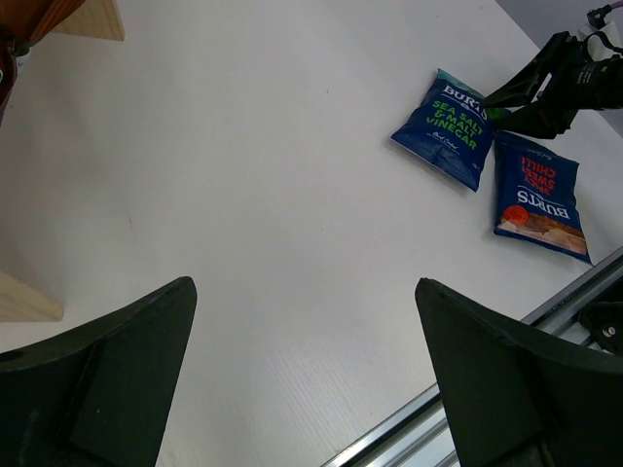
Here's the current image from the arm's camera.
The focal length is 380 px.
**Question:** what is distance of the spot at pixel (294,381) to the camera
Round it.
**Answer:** ~15 inches.

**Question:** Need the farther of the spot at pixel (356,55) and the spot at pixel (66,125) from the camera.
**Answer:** The spot at pixel (356,55).

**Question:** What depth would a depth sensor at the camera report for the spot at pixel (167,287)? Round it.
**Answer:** ~5 inches.

